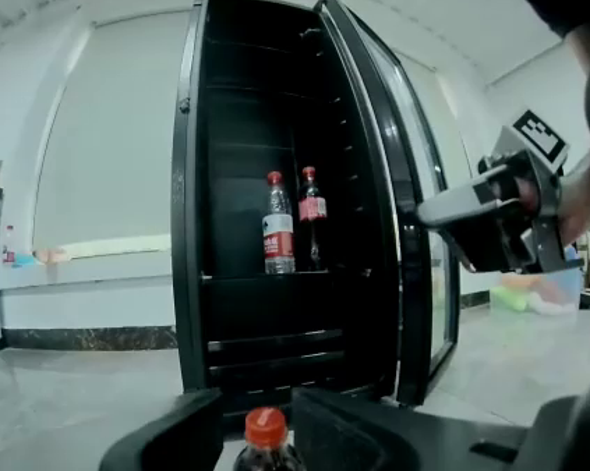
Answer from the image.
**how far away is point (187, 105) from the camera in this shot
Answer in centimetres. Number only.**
30.9

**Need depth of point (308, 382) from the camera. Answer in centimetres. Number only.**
33.6

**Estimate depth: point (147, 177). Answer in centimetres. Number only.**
97.8

